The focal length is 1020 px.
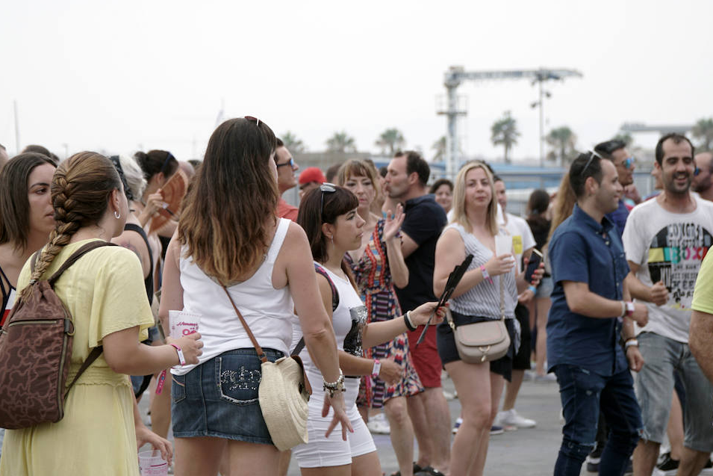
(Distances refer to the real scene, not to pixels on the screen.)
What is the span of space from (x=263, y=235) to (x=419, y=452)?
467 cm

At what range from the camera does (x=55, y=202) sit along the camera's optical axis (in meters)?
3.71

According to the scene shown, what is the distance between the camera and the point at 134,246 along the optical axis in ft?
18.4

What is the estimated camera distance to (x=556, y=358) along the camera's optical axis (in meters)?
5.95

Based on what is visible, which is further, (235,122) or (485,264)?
(485,264)

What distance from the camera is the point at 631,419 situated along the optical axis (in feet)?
19.8

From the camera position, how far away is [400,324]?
16.5 ft

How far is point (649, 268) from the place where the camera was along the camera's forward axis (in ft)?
22.4

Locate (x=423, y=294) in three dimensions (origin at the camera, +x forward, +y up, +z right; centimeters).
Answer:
(782, -44, 52)

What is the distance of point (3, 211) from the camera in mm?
4335

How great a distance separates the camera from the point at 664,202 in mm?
6809

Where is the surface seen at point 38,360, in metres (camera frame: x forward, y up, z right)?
(3.39, -0.41, -1.06)

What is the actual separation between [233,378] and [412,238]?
4065 mm

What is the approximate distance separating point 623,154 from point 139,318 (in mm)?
5371

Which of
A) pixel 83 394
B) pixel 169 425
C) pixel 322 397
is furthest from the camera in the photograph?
pixel 169 425

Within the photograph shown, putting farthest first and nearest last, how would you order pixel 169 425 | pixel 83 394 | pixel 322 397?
pixel 169 425
pixel 322 397
pixel 83 394

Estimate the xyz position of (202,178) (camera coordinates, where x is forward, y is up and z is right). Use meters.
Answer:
(4.08, 0.24, -0.62)

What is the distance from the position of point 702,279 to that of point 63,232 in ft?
9.34

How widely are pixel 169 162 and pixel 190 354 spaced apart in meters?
3.51

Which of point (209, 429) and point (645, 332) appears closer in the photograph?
point (209, 429)

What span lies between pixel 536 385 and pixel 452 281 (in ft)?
28.9

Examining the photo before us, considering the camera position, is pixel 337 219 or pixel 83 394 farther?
pixel 337 219

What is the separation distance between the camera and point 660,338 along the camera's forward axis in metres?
6.74
